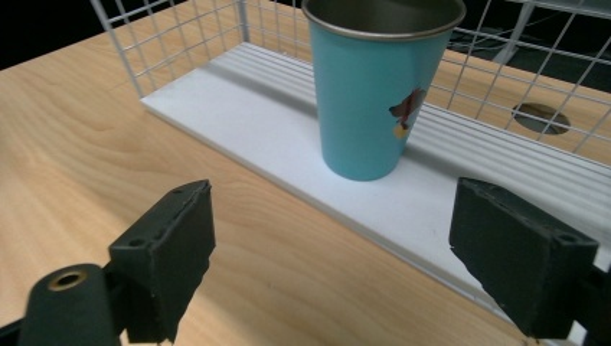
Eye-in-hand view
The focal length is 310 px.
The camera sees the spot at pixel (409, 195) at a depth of 0.225 m.
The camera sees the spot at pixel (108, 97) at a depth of 0.353 m.
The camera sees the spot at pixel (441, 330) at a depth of 0.178 m.
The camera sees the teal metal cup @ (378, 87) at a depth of 0.169 m.
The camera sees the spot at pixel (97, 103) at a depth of 0.345 m.
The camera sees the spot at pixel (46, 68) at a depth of 0.407 m.
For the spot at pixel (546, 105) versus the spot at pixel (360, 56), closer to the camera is the spot at pixel (360, 56).
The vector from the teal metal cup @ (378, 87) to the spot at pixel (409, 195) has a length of 0.091 m.
